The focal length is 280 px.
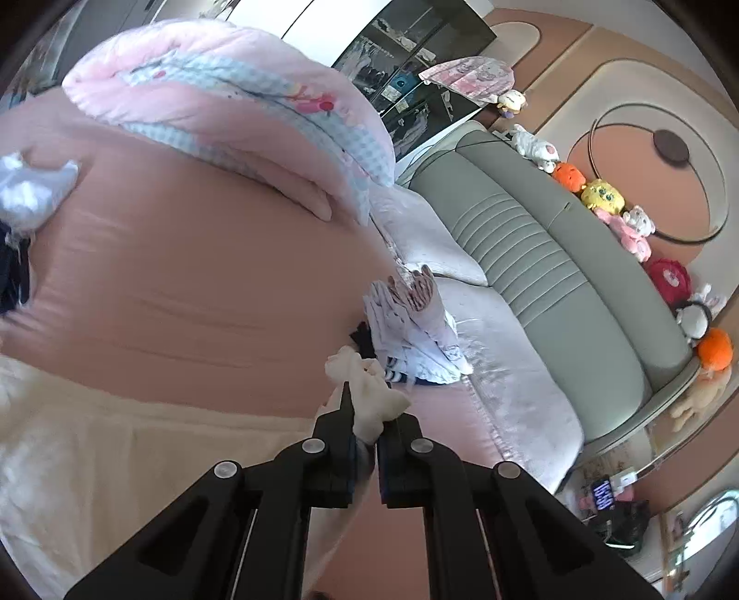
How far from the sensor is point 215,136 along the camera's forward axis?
0.468 metres

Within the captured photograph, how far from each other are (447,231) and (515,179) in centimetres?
38.5

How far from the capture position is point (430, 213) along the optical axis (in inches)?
45.52

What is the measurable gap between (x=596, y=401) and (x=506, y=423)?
0.433 m

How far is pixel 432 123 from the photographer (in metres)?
1.747

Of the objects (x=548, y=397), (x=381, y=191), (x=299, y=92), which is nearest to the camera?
(x=299, y=92)

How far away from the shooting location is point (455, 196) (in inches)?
45.62

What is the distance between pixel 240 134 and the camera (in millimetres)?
478

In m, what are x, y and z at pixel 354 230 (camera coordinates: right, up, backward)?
(-0.036, 0.227, -0.744)

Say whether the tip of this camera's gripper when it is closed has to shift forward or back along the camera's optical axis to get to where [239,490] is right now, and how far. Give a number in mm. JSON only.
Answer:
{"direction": "back", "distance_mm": 71}

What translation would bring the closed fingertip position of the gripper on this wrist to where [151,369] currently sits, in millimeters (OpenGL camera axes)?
(-222, -22, -97)

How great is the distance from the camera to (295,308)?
1.394 ft

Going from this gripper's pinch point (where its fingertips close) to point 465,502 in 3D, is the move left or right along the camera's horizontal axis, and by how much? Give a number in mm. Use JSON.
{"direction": "right", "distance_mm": 24}

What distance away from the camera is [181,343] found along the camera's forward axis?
0.269 m

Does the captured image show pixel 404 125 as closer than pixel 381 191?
No

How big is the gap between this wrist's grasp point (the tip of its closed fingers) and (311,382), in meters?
0.241

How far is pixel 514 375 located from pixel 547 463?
239 millimetres

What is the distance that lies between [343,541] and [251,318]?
0.978 feet

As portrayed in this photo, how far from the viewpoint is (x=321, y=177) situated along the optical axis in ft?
2.009

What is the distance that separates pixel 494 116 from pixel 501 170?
0.535 meters

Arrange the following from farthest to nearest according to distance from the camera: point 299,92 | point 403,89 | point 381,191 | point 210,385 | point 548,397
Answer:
point 403,89 → point 381,191 → point 548,397 → point 299,92 → point 210,385

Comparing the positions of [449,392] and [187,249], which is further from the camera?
[449,392]

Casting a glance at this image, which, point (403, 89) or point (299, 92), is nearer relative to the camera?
point (299, 92)

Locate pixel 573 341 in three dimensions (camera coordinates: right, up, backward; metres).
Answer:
(0.660, -0.089, -0.735)

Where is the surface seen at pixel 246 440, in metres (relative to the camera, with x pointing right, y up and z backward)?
(-0.123, -0.128, -0.250)

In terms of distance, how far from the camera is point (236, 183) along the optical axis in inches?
21.24

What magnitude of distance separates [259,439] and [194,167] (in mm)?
569
